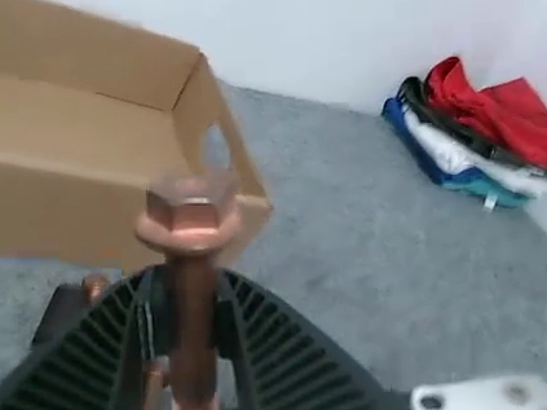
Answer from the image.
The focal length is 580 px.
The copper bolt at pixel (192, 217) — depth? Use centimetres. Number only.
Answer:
11.4
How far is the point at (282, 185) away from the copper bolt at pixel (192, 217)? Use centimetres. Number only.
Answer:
39.5
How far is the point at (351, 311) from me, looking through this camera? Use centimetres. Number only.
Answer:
43.1
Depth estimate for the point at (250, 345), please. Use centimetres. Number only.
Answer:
10.5
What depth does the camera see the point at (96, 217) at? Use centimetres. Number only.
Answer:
30.2
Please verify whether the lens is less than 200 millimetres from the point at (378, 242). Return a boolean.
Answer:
False
